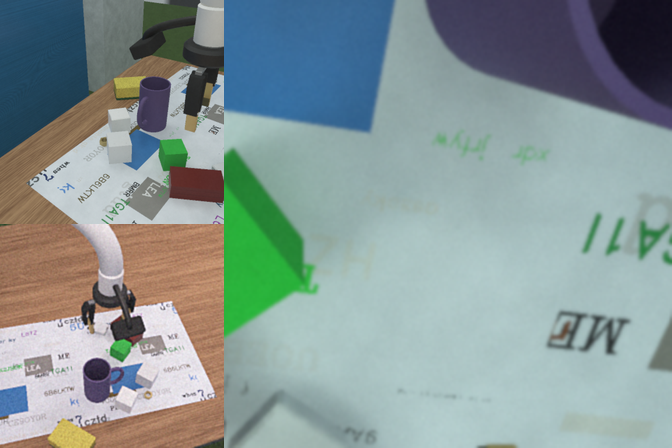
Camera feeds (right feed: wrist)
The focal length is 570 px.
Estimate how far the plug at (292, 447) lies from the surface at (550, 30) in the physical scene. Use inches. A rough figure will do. 8 in
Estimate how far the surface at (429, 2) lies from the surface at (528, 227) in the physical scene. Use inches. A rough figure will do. 4 in
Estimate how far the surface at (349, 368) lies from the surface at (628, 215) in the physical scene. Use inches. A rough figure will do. 5 in
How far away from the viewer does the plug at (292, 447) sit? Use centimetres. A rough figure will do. 23 cm
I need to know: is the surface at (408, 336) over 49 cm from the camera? no
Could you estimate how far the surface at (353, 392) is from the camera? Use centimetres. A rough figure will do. 24 cm
